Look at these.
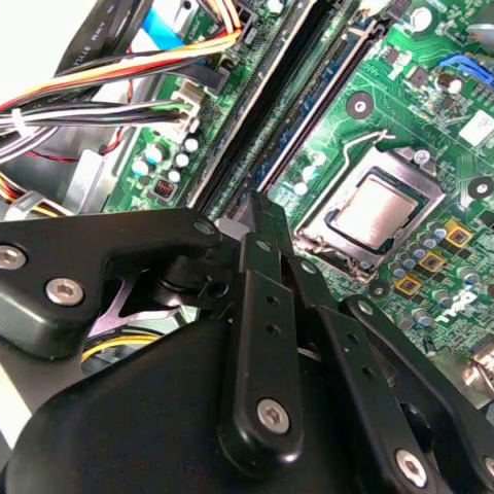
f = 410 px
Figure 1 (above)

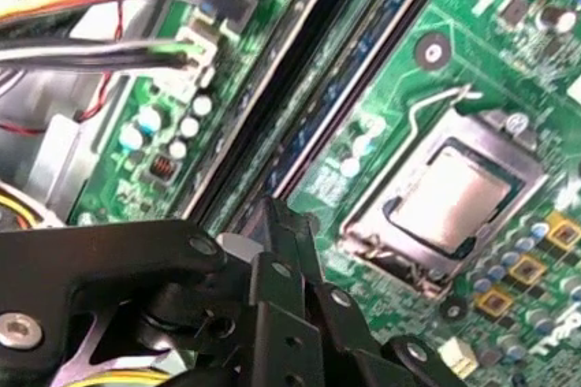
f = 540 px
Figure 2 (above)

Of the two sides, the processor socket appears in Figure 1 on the right.
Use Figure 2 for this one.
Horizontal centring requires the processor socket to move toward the left.
